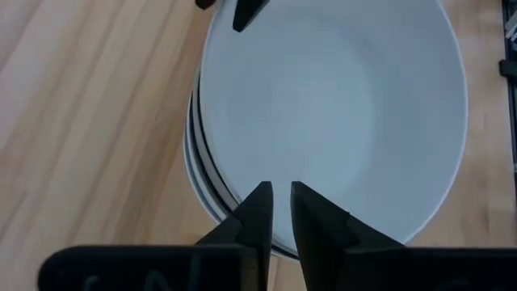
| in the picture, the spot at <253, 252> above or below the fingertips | below |
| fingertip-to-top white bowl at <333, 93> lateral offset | right: 3.5 cm |
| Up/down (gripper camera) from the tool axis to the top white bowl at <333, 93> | up |
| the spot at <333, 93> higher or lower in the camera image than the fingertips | higher |
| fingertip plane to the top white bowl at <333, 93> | 6.9 cm |
